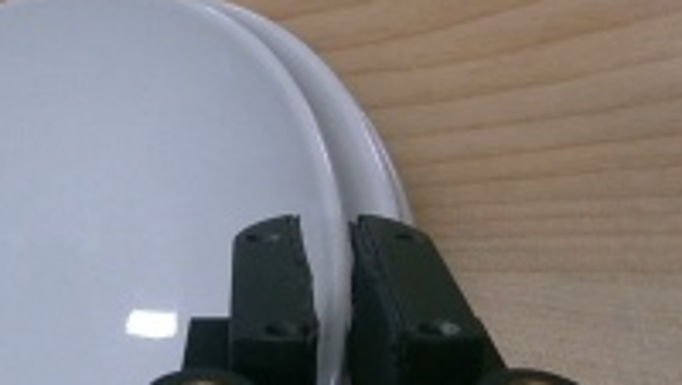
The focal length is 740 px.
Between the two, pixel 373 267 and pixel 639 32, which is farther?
pixel 639 32

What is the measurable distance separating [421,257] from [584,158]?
0.068 meters

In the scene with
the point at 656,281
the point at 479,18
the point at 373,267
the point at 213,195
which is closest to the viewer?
the point at 373,267

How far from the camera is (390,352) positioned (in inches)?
3.00

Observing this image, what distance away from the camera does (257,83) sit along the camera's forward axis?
141mm

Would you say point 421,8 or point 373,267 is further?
point 421,8

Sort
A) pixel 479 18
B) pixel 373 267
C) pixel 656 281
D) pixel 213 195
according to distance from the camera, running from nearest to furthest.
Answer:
pixel 373 267 → pixel 656 281 → pixel 213 195 → pixel 479 18

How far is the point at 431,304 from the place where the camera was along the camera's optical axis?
7.9cm

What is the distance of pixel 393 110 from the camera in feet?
0.554

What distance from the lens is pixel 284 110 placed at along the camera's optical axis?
0.437 ft

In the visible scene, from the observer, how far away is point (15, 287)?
0.172 metres

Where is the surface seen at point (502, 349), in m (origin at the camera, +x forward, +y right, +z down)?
(0.131, 0.028, 0.027)

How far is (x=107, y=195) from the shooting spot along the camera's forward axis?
0.560 ft

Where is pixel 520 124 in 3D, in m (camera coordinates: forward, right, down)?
(0.155, 0.036, -0.014)

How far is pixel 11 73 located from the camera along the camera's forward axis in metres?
0.186

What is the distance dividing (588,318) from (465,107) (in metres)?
0.054

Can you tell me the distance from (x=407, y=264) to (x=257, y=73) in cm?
6.6

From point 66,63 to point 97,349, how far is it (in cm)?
7.1

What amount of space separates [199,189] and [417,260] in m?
0.079

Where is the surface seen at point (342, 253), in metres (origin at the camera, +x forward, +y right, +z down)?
(0.107, 0.000, 0.009)

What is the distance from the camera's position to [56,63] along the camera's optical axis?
181 millimetres

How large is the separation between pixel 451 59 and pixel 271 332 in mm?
110

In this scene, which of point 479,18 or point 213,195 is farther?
point 479,18
